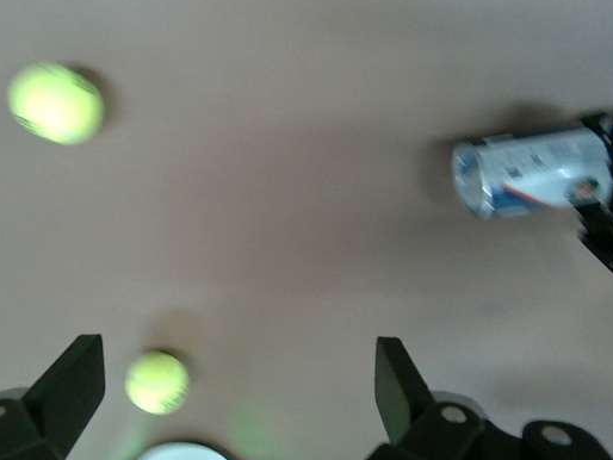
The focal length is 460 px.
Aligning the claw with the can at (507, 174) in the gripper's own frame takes 221 mm right and 53 mm up.
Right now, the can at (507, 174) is 337 mm from the gripper tips.
